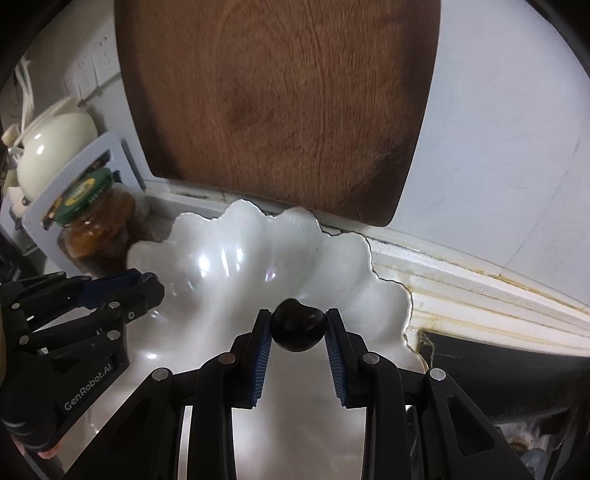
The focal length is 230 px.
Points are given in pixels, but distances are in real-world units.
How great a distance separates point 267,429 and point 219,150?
0.235 m

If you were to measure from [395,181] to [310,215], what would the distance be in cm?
9.5

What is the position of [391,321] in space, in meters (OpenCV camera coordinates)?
(0.072, 0.052, 0.161)

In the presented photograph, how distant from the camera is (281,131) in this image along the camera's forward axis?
0.135 metres

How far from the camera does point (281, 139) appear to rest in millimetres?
140

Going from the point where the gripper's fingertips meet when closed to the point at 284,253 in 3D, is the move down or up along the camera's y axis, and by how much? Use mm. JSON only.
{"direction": "up", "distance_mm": 37}

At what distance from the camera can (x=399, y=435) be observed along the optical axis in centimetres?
3.9

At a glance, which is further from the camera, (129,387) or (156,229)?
(156,229)

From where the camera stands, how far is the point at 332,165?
14.1 centimetres

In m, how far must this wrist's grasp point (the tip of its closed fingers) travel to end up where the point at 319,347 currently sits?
0.080

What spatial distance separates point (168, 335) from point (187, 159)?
0.176 metres

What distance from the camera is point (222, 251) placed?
22.6 cm

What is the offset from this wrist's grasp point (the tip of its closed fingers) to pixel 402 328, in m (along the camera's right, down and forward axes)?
(0.075, 0.018, 0.020)

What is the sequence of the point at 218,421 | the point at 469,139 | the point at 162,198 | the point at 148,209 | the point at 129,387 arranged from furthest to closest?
the point at 148,209 → the point at 162,198 → the point at 129,387 → the point at 469,139 → the point at 218,421

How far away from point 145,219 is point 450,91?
419 mm

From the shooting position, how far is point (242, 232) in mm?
224

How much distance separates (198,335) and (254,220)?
0.128 metres

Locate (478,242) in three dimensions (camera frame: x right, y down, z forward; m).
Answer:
(0.174, -0.012, 0.169)

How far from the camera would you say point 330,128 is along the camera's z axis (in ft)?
0.399

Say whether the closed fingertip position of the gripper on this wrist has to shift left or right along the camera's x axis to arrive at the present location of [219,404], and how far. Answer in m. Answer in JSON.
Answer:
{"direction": "left", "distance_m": 0.023}

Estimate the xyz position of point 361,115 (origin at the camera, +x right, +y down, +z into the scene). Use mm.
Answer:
(36, -78, 108)

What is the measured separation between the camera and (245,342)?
88 mm

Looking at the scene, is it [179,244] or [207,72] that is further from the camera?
[179,244]

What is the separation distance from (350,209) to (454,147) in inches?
3.72

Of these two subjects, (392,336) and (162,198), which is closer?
(392,336)

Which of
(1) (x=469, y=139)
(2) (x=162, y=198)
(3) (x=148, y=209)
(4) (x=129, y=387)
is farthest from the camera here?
(3) (x=148, y=209)

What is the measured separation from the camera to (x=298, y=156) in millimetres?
146
